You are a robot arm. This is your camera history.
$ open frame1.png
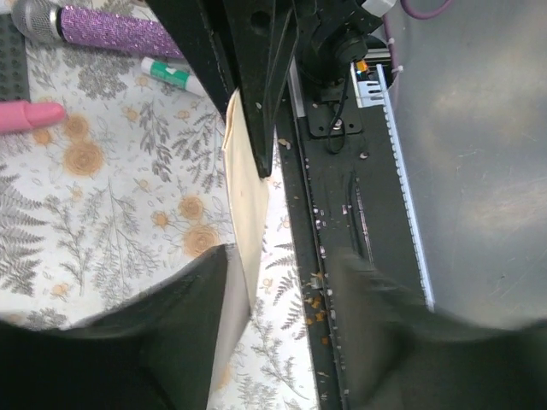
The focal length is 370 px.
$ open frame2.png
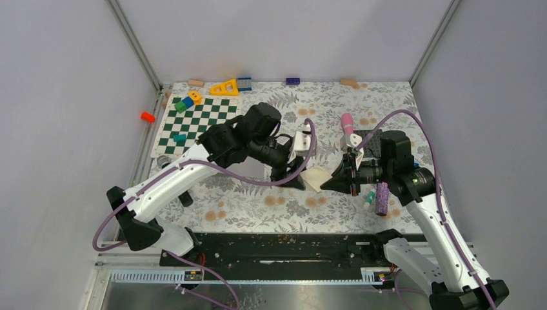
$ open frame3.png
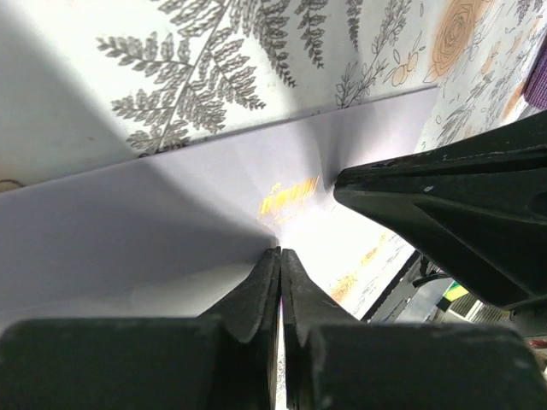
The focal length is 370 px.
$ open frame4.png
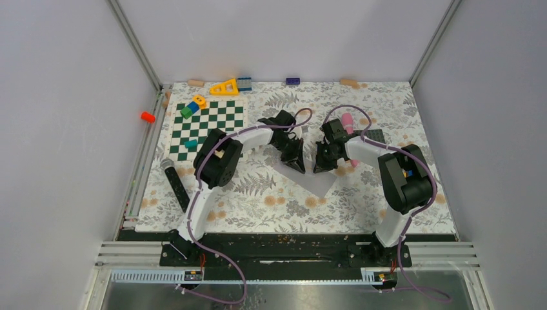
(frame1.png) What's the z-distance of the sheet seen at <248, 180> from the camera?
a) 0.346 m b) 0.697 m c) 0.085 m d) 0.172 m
d) 0.172 m
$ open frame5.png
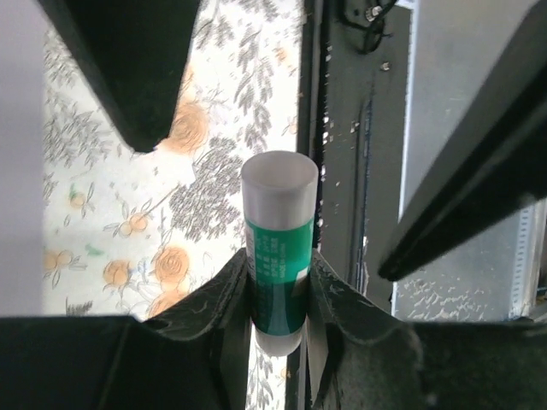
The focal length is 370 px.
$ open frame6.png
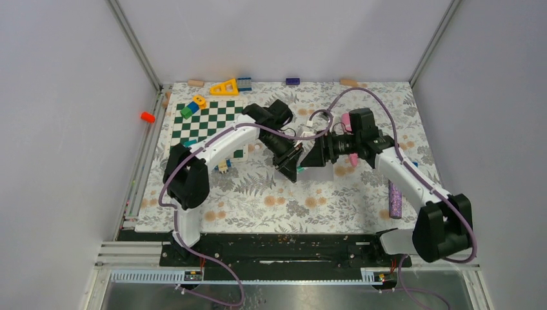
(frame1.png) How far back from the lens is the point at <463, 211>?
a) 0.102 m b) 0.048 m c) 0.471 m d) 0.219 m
c) 0.471 m
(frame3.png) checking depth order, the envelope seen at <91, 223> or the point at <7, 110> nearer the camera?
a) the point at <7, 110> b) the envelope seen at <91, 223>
a) the point at <7, 110>
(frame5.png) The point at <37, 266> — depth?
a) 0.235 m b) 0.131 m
a) 0.235 m
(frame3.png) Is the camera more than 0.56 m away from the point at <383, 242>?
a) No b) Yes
a) No
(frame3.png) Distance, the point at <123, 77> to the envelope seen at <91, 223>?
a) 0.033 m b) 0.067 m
a) 0.033 m
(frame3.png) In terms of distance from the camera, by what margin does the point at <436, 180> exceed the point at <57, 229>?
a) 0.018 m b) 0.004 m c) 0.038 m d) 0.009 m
c) 0.038 m
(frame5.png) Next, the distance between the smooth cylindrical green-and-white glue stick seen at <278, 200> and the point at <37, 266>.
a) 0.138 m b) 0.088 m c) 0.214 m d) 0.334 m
c) 0.214 m
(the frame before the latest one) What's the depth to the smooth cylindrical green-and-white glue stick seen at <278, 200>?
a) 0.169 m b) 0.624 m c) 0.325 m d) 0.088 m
d) 0.088 m
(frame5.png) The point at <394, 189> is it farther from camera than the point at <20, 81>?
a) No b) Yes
b) Yes
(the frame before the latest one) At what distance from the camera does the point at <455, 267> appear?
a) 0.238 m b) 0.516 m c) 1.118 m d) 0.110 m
b) 0.516 m
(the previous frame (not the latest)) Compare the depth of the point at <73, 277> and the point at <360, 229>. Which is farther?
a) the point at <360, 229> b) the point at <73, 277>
a) the point at <360, 229>
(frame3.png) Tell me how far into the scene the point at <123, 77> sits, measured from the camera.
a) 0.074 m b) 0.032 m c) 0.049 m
a) 0.074 m
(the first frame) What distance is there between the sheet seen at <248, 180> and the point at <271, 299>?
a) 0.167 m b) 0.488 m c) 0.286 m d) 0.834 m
c) 0.286 m
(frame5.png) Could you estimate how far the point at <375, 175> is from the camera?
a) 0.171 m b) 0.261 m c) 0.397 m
c) 0.397 m
